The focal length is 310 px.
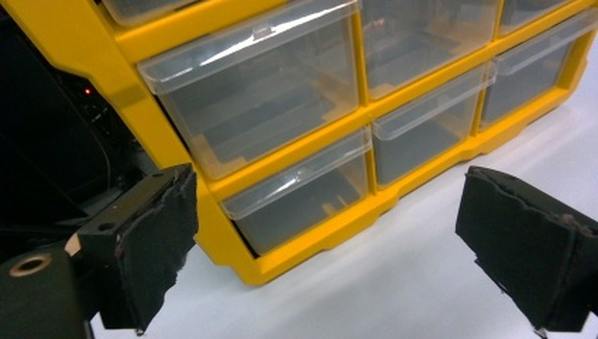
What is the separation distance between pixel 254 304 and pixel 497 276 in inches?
8.53

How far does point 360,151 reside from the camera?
0.221 metres

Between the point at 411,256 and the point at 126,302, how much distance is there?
23.7 centimetres

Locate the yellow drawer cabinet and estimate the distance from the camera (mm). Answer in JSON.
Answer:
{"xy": [177, 92], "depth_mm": 150}

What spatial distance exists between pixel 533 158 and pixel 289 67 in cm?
27.0

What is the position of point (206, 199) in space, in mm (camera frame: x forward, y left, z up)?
(184, 55, -18)

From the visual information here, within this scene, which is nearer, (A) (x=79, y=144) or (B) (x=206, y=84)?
(B) (x=206, y=84)

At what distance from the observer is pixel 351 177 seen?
0.817 feet

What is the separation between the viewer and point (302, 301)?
0.251 meters

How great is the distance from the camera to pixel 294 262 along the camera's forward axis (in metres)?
0.261

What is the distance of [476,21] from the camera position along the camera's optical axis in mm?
219

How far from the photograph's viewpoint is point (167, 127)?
0.154 metres

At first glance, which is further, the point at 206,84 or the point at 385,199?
the point at 385,199

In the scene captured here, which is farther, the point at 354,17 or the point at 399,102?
the point at 399,102

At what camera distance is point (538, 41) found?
0.827 feet

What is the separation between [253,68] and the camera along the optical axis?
162 millimetres

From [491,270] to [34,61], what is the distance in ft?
4.084

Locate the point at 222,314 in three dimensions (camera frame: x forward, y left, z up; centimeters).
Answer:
(25.9, 6.5, -12.2)
